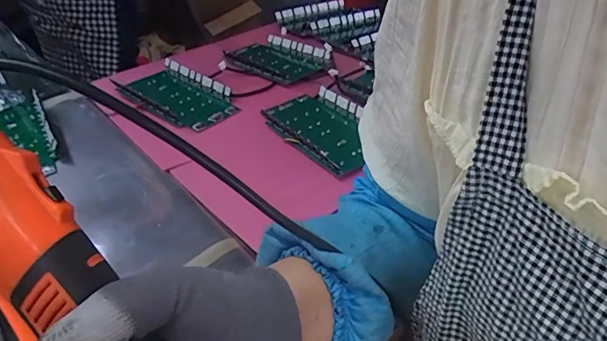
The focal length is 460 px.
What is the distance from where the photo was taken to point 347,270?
0.281 metres

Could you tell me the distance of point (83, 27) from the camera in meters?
1.375

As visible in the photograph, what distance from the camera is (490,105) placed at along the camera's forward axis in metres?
0.216

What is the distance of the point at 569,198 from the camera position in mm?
188

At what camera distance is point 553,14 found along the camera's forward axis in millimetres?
199

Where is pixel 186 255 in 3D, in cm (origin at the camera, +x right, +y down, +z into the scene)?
(-15.9, 11.7, 63.2)

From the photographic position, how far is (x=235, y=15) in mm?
2311

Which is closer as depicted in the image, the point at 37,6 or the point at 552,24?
the point at 552,24

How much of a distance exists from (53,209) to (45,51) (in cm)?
141.4

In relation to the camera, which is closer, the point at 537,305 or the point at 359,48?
the point at 537,305

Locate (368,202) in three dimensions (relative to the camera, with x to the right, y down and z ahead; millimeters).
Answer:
(54, 26, 369)

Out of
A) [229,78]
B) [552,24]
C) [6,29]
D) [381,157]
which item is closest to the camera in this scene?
[552,24]

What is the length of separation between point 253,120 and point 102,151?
0.289 meters

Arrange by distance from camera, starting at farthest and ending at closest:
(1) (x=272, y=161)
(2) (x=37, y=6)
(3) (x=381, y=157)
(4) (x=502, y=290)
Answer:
(2) (x=37, y=6) > (1) (x=272, y=161) > (3) (x=381, y=157) > (4) (x=502, y=290)

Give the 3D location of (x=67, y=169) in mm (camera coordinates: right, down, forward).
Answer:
(-424, -2, 848)

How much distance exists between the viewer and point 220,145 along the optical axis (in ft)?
2.894

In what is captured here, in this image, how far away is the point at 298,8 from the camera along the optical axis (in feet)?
4.641

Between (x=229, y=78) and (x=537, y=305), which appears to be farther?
(x=229, y=78)

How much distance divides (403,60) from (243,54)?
0.969 meters

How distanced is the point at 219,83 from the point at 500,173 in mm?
902

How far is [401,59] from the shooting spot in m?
0.297

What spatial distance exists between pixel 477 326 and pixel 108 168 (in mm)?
742

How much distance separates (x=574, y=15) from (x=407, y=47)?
0.361 feet
